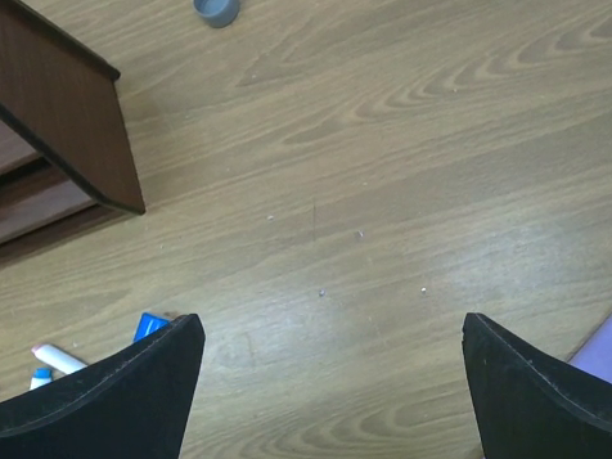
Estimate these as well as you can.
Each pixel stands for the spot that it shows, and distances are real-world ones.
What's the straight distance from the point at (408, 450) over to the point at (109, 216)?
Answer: 28.7 centimetres.
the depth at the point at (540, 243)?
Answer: 31.6 centimetres.
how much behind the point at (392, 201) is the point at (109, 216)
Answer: 6.3 centimetres.
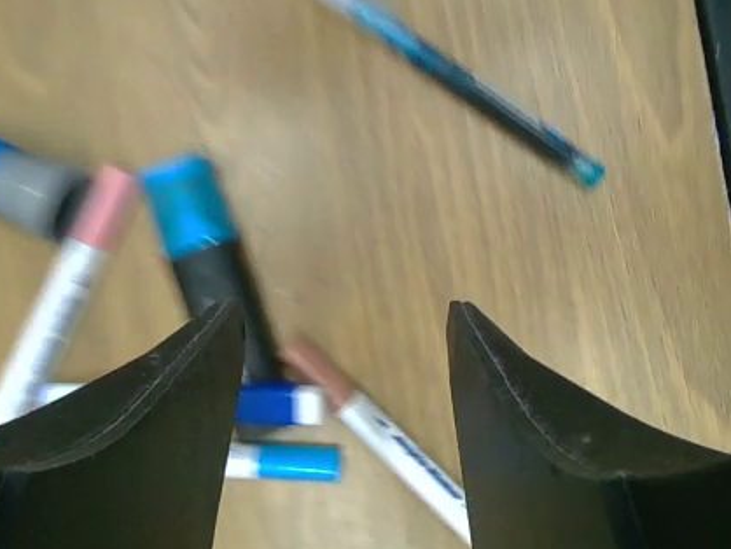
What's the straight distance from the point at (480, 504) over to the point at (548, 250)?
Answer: 16.9 centimetres.
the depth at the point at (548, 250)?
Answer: 25.8 centimetres.
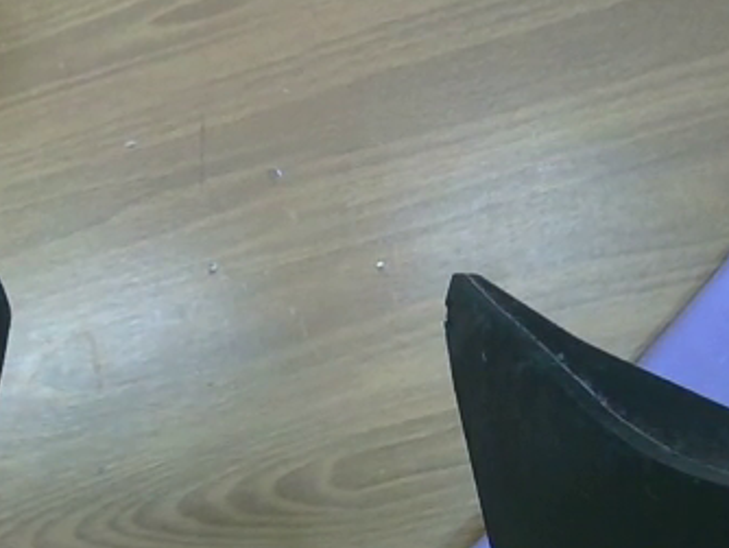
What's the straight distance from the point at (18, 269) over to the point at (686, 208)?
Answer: 28.3 centimetres.
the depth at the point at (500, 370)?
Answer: 12.0 centimetres.
